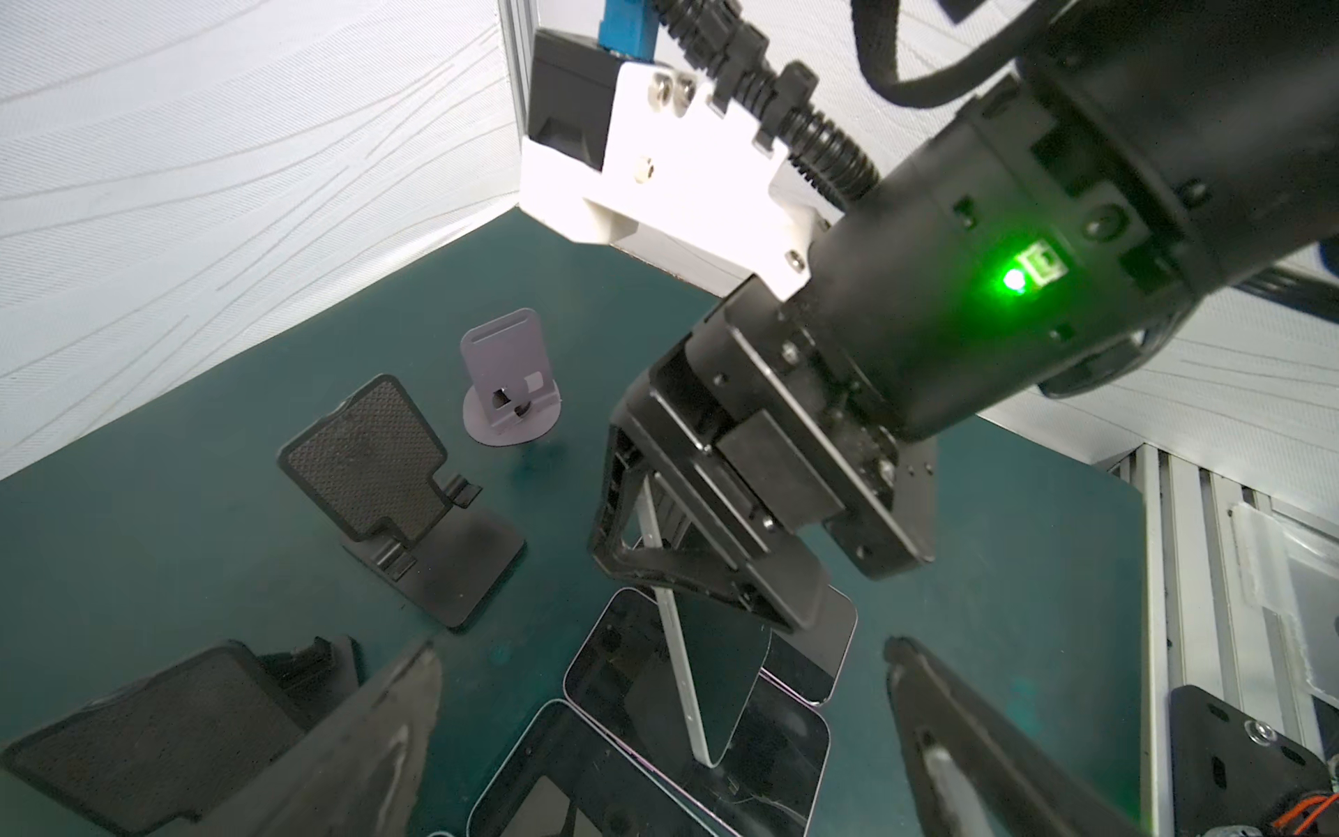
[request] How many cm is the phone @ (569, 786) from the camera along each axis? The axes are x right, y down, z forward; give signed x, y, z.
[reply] [-4.8, 19.0, 24.6]
